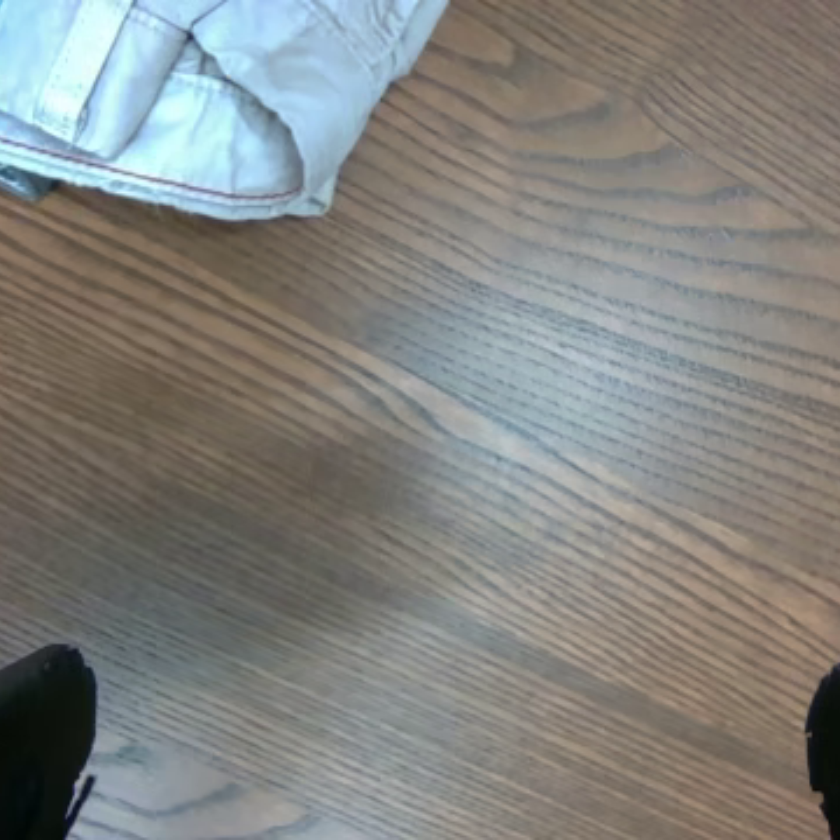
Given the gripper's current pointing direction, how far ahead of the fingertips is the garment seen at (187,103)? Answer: approx. 159 mm
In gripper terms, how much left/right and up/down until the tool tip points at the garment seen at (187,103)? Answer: left: 76 mm, up: 59 mm
